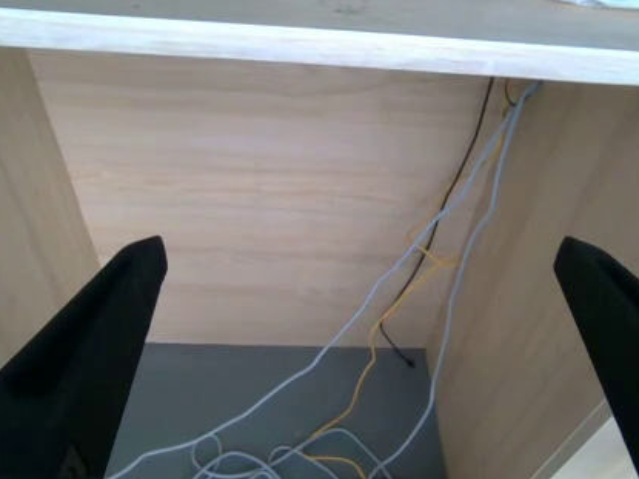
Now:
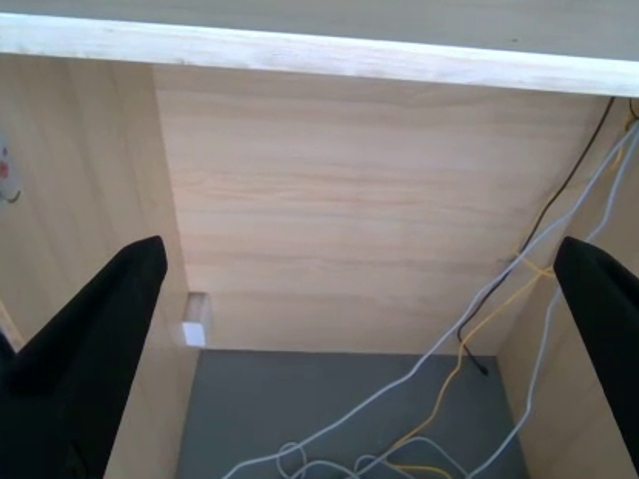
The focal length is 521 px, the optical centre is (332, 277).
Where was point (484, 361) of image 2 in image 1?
[409, 353]
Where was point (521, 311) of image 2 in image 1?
[441, 304]
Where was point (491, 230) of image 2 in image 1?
[396, 220]
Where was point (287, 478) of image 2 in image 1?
[199, 468]
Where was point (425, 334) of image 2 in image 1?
[351, 327]
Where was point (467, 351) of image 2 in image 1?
[390, 344]
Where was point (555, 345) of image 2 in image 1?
[463, 336]
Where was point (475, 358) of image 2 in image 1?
[399, 350]
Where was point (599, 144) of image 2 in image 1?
[485, 132]
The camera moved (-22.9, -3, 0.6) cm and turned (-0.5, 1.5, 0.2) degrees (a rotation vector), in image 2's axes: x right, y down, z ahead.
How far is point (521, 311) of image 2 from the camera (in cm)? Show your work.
Match in image 1: (441, 304)
Lens distortion: small
With the camera's turn undone = (441, 304) rotated by (0.5, -1.5, -0.2) degrees = (427, 299)
Shift in x = 427 - 521 = -94 px
Pixels from centre = 427 - 332 = 95 px
Depth = (focal length · move right - pixels from centre · move ahead) / shift = (521 · (-22.9) - 95 · 0.6) / (-94) = (-11930.9 - 57) / (-94) = -11987.9 / (-94) = 127.5 cm
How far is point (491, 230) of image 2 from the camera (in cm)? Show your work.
Match in image 1: (396, 220)
Lens distortion: small
With the camera's turn undone = (396, 220) rotated by (0.5, -1.5, -0.2) degrees = (382, 215)
Shift in x = 382 - 491 = -109 px
Pixels from centre = 382 - 332 = 50 px
Depth = (focal length · move right - pixels from centre · move ahead) / shift = (521 · (-22.9) - 50 · 0.6) / (-109) = (-11930.9 - 30) / (-109) = -11960.9 / (-109) = 109.7 cm
